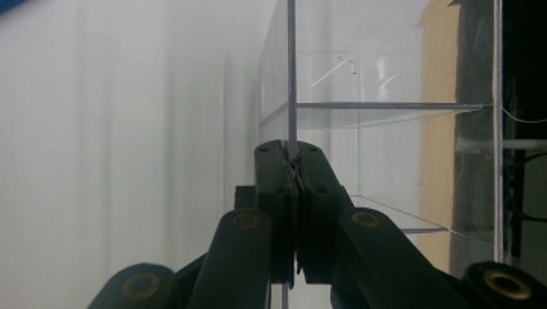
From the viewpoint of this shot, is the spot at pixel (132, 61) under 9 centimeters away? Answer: No.
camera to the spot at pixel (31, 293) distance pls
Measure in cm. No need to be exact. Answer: 15 centimeters.
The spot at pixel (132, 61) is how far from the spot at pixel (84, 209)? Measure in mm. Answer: 82 millimeters.
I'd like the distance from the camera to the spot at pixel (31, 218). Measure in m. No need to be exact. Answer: 0.15 meters.
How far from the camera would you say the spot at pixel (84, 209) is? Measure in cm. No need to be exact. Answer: 16 centimeters.
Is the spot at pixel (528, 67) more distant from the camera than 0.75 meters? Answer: Yes.
